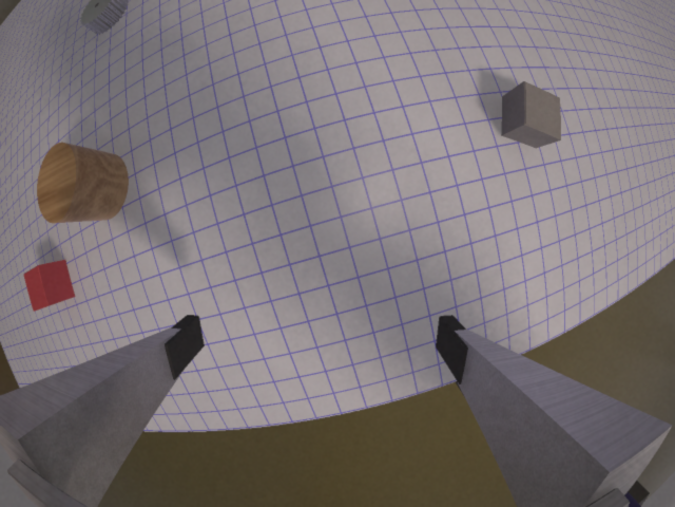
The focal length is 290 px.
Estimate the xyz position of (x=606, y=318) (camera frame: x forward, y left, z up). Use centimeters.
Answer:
(81.4, -111.6, -26.9)

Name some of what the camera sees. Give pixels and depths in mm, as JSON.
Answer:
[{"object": "cube", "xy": [531, 115], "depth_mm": 128}, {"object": "cylinder", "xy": [80, 184], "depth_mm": 119}, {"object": "block", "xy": [49, 284], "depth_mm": 149}, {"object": "gear", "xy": [109, 20], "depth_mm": 137}]

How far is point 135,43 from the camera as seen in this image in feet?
0.494

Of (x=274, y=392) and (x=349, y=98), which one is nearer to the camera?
(x=349, y=98)

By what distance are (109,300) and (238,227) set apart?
131 millimetres

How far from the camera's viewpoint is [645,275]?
0.548 feet

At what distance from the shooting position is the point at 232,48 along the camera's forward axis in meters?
0.153

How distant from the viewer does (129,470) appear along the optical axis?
961 mm

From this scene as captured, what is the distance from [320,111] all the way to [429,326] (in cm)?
14.9

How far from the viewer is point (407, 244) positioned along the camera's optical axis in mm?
168

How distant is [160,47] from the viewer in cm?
15.2

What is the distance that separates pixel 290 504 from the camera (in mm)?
939

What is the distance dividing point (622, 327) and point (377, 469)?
123.2 cm

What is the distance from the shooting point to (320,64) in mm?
155

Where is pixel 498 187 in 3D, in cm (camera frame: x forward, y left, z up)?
(16.2, -10.2, 4.2)

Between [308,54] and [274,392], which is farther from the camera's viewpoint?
[274,392]
